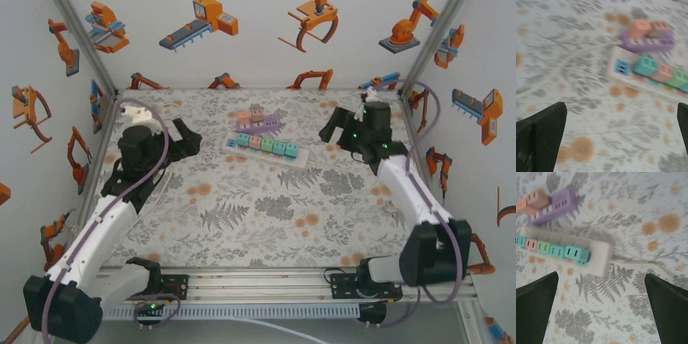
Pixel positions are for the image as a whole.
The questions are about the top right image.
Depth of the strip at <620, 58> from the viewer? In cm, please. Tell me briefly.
I'd estimate 40.9 centimeters.
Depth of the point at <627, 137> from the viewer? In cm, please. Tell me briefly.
I'd estimate 38.7 centimeters.
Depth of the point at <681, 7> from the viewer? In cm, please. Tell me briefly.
I'd estimate 58.5 centimeters.
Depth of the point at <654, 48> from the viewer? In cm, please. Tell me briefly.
I'd estimate 45.9 centimeters.
